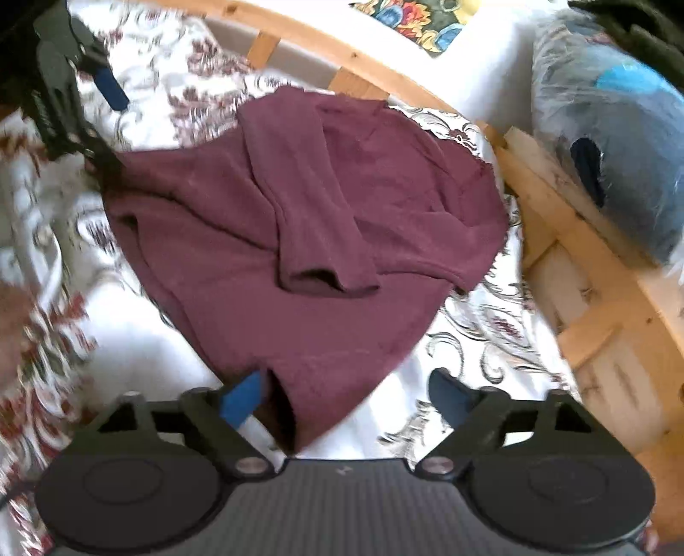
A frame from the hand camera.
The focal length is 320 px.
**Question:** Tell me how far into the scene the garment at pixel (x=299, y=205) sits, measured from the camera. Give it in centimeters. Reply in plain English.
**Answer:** The distance between the lens and the garment at pixel (x=299, y=205) is 31.0 cm.

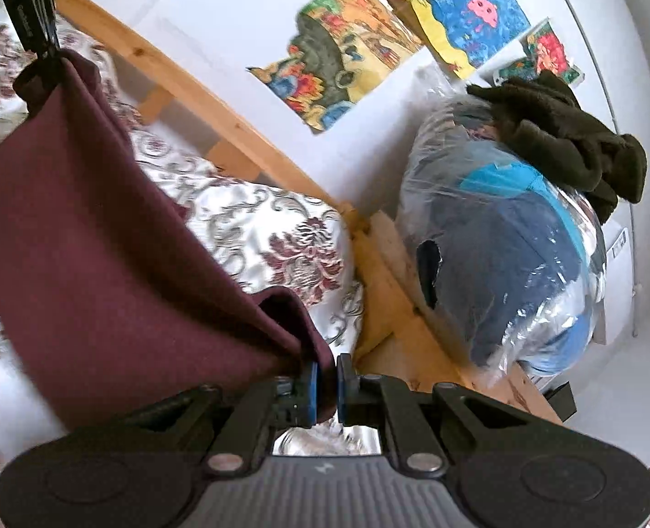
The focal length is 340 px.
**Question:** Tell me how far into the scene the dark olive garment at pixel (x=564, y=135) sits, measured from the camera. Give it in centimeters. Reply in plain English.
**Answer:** The distance between the lens and the dark olive garment at pixel (x=564, y=135) is 48.3 cm.

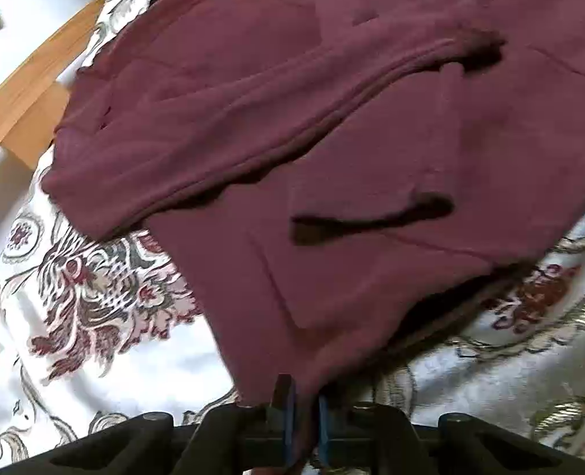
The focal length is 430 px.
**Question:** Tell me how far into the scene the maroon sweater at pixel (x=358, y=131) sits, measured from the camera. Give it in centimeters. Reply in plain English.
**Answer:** The distance between the lens and the maroon sweater at pixel (x=358, y=131) is 22.7 cm.

